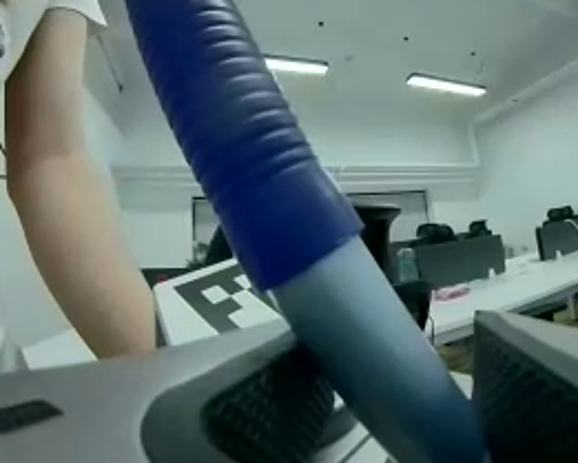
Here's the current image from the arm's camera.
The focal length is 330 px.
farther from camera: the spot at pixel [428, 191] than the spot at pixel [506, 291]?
Yep.
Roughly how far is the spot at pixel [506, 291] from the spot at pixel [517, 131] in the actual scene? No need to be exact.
About 3.9 m apart.
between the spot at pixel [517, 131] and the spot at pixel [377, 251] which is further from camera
The spot at pixel [517, 131] is further.
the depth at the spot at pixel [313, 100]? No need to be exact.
It's roughly 4.4 m from the lens.
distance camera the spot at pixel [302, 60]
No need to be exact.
About 3.2 m.
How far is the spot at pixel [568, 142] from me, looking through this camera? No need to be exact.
Depth: 3.2 m.
